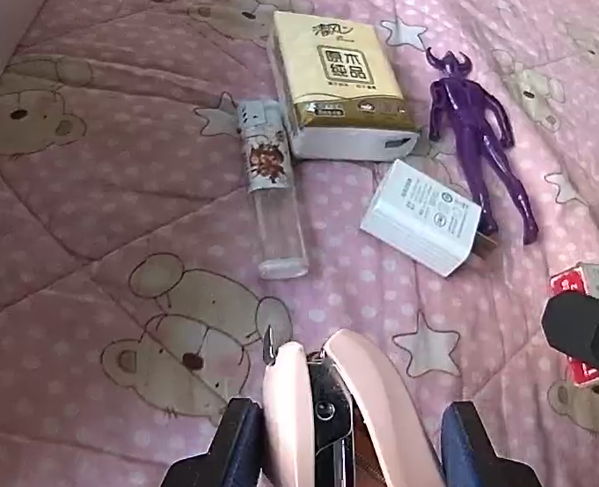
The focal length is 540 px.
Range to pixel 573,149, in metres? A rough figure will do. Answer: 0.29 m
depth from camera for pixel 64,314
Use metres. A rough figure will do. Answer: 0.17 m
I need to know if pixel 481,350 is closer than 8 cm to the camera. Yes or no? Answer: no
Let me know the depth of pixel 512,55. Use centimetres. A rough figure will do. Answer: 32 cm
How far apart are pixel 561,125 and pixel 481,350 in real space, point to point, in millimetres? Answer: 172 mm
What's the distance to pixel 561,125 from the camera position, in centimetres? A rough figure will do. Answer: 30 cm
